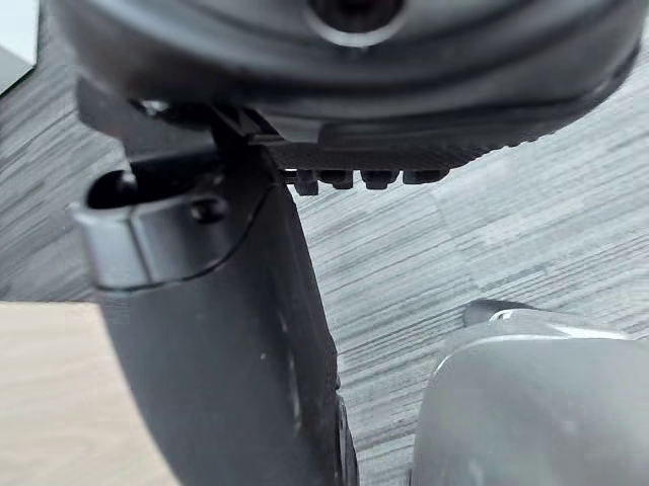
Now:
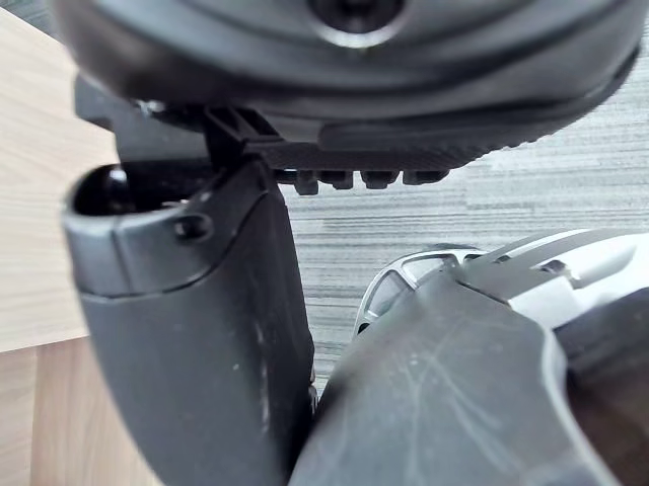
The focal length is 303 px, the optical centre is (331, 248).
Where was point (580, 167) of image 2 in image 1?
[568, 214]
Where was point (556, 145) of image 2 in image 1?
[534, 202]
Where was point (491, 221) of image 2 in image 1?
[510, 296]
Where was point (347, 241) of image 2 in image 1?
[378, 363]
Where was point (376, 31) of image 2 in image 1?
moved
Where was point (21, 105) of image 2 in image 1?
[39, 380]
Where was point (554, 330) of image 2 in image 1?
out of view
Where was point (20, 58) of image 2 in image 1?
[27, 337]
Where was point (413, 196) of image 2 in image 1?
[423, 297]
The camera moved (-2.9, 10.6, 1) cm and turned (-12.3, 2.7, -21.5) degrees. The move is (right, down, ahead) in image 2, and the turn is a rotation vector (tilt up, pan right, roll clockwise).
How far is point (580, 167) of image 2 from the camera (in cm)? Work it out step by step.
Same point in image 1: (568, 214)
Lens distortion: small
Without the rotation = (568, 214) rotated by (12.3, -2.7, 21.5) degrees = (557, 237)
Shift in y = 237 - 167 = 70 px
Pixels from centre = 237 - 248 = -11 px
Depth = (focal length * move down - pixels from centre * move ahead) / shift = (303 * 10.6 - (-11) * 1) / 70 = (3211.8 - (-11)) / 70 = 3222.8 / 70 = 46.0 cm
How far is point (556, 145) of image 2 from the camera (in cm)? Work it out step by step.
Same point in image 1: (534, 202)
Lens distortion: small
Without the rotation = (534, 202) rotated by (12.3, -2.7, 21.5) degrees = (534, 213)
Shift in y = 213 - 145 = 68 px
Pixels from centre = 213 - 248 = -35 px
Depth = (focal length * move down - pixels from centre * move ahead) / shift = (303 * 10.6 - (-35) * 1) / 68 = (3211.8 - (-35)) / 68 = 3246.8 / 68 = 47.7 cm
